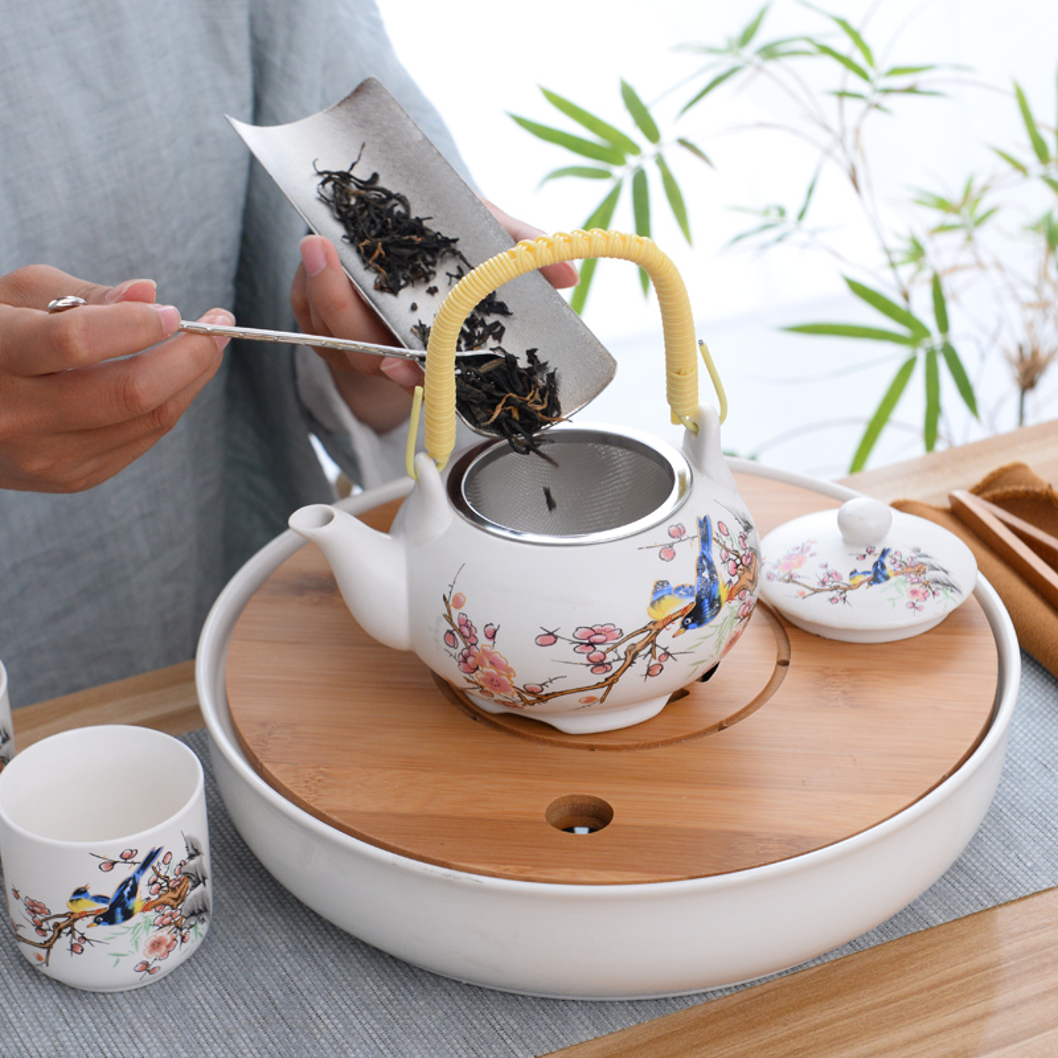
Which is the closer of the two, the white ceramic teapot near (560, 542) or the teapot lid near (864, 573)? The white ceramic teapot
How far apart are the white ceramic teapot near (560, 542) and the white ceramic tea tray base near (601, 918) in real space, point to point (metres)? 0.126 m
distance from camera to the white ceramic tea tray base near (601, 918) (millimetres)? 541 mm
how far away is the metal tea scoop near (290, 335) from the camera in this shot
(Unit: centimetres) 61.4 cm
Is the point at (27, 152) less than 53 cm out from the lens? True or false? False
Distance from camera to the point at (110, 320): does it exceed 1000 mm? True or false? False
